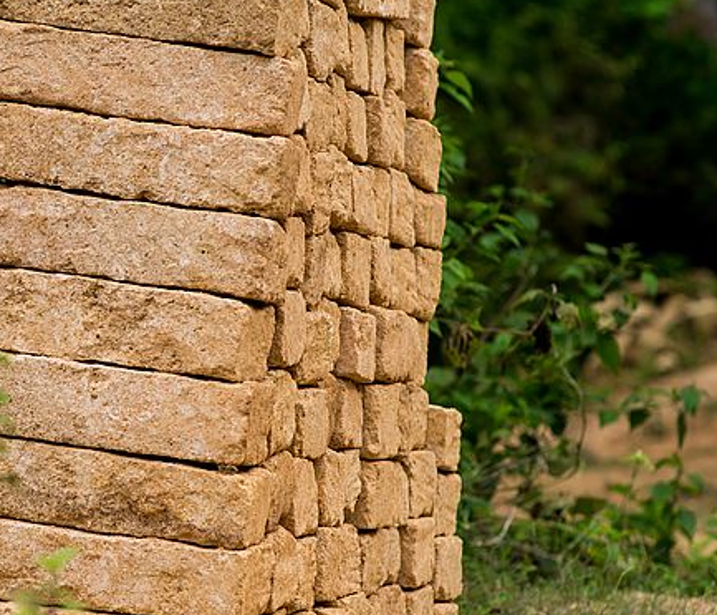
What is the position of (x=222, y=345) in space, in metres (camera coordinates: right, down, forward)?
(-0.34, 0.10, 9.94)

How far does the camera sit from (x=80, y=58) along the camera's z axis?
10151 millimetres

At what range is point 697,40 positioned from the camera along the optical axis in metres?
34.4

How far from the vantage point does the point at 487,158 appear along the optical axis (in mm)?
30160

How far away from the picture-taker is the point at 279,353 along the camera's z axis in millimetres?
10542

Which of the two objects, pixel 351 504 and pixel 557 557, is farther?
pixel 557 557

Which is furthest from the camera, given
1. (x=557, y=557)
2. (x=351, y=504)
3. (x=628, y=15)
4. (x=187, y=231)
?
(x=628, y=15)

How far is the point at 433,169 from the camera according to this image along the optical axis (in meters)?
13.1

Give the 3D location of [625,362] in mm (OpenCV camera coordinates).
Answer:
(2001, 410, 29613)

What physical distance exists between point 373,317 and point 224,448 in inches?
86.7

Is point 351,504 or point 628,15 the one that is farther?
point 628,15

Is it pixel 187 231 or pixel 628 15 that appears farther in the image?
pixel 628 15

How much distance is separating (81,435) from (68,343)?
0.77 feet

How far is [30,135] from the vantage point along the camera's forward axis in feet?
33.3

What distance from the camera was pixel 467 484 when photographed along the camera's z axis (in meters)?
16.7

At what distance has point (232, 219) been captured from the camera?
9986 millimetres

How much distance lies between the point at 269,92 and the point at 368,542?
8.43 feet

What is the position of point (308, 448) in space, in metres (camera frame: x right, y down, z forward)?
(-0.14, 0.40, 11.18)

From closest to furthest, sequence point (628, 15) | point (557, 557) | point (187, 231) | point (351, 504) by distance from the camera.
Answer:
point (187, 231) → point (351, 504) → point (557, 557) → point (628, 15)

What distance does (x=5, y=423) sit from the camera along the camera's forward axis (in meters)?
10.0

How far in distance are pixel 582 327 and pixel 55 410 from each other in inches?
267

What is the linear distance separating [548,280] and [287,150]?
528 inches

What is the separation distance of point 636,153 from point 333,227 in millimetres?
22451
